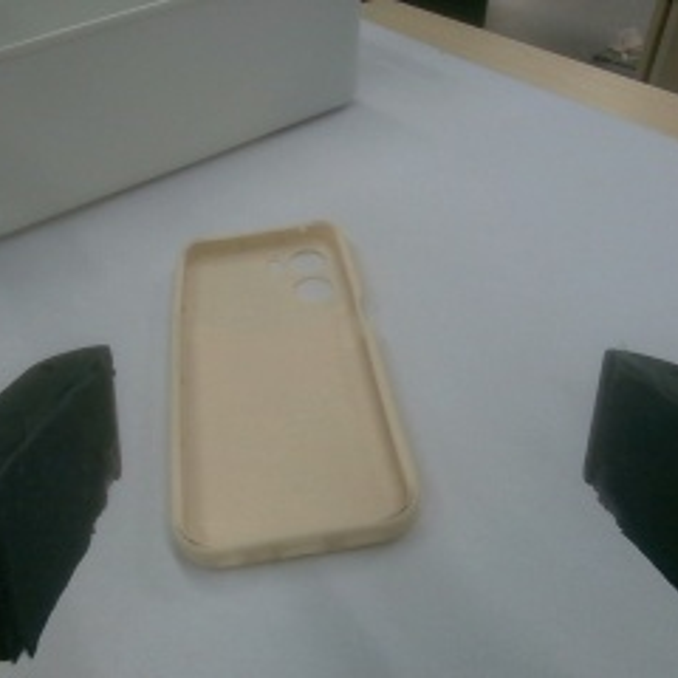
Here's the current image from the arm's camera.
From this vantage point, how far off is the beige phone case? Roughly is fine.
It's about 22 cm away.

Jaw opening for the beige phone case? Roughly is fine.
8 cm wide.

